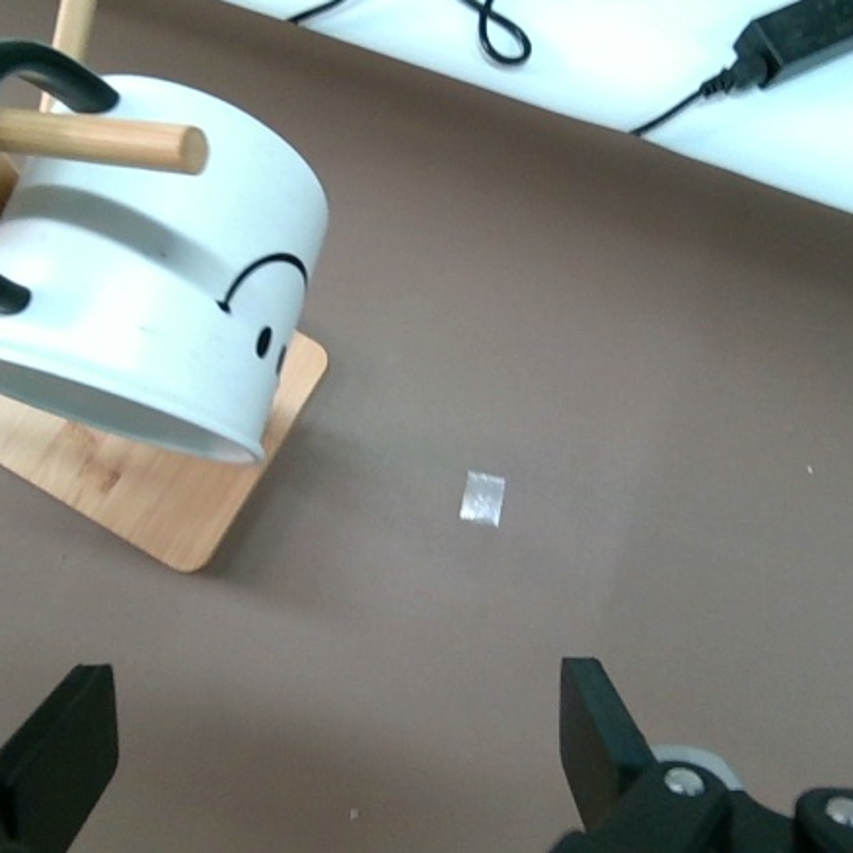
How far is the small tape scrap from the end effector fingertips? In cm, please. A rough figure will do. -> 31 cm
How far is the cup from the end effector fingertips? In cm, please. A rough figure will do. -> 11 cm
